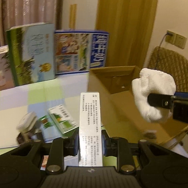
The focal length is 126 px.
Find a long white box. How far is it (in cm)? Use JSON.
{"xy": [90, 116], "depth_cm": 14.9}
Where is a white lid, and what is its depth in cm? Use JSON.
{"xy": [26, 127], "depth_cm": 31.8}
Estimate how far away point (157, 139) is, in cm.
37.3
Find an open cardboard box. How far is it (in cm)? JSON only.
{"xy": [111, 82], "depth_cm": 50.8}
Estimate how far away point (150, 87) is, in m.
0.16
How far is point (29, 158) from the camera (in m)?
0.07
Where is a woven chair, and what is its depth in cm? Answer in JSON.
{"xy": [173, 65], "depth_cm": 69.5}
